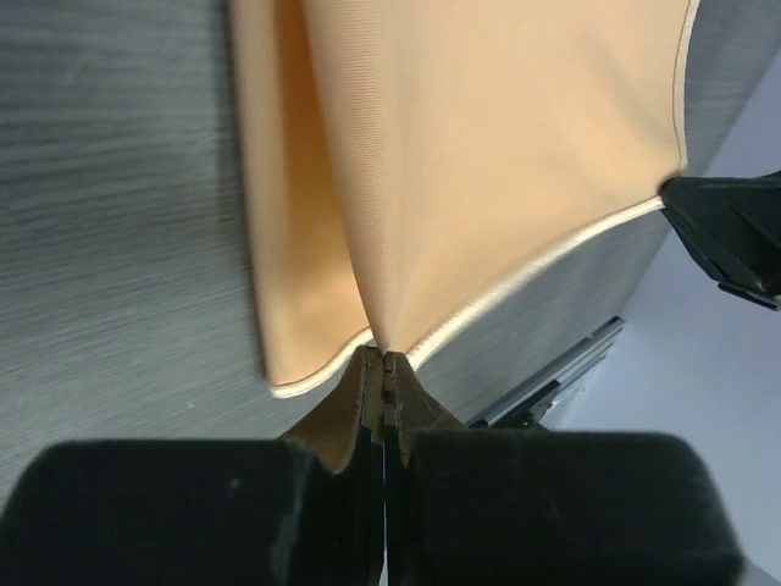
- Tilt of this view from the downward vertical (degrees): 58
